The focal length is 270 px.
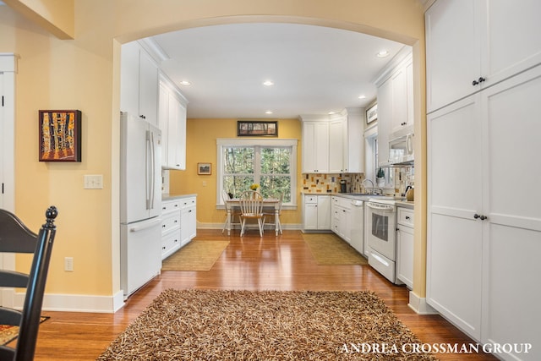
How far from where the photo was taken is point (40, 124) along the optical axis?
2.20 m

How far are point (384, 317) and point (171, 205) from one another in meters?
3.00

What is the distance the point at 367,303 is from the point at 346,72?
2997 mm

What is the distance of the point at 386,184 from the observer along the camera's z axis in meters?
4.55

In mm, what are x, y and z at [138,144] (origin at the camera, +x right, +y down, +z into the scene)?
(-1290, -354, 2586)

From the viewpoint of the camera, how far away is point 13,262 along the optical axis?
2.24 m

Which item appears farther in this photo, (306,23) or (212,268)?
(212,268)

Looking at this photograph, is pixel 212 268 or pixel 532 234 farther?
pixel 212 268

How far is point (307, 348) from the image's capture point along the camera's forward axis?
1693 mm

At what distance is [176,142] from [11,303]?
2.91 m

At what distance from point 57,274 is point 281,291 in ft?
6.47

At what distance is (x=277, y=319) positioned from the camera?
2.05 m

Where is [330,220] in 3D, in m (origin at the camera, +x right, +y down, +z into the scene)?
(1.31, 0.86, 5.76)

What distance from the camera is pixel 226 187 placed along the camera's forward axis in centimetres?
643

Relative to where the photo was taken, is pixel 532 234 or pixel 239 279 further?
pixel 239 279

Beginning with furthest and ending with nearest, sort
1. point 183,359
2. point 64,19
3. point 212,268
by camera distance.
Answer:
point 212,268
point 64,19
point 183,359

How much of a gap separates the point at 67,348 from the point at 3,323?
1333mm

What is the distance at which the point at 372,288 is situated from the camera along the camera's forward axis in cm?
274

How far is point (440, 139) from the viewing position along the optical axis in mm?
2049

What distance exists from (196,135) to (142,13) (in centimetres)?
420

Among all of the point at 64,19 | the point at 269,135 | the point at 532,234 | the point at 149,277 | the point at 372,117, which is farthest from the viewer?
the point at 269,135

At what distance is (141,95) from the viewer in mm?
2939

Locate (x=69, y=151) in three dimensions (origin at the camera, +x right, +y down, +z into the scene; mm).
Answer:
(-1669, -239, 2205)
